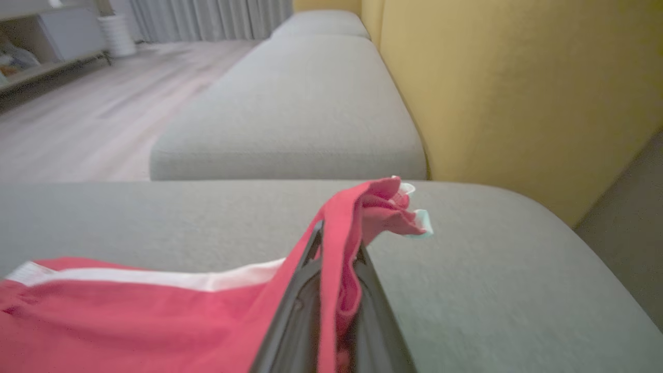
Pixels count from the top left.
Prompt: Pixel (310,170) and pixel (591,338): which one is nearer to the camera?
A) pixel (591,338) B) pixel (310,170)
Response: A

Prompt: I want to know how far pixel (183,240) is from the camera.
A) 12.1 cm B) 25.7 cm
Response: B

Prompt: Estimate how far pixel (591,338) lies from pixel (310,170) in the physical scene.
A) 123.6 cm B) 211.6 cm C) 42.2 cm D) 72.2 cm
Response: C

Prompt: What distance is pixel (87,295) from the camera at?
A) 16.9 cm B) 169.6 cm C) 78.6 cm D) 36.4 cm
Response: A

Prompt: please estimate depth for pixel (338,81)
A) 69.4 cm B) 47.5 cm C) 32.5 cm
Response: A

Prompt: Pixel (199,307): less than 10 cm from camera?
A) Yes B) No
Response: B

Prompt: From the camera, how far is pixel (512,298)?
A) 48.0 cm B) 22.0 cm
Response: B

